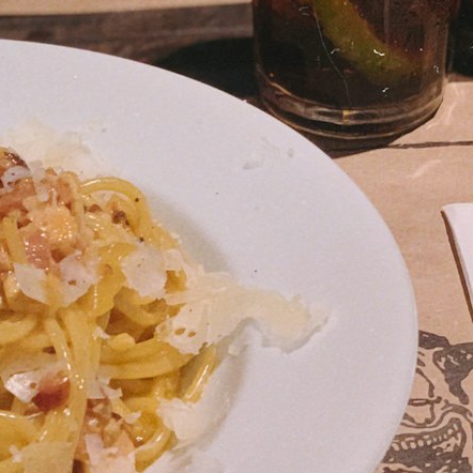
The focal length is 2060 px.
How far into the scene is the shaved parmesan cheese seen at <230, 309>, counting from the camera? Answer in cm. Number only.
46.3
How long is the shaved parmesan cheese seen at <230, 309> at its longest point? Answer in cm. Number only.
3.7
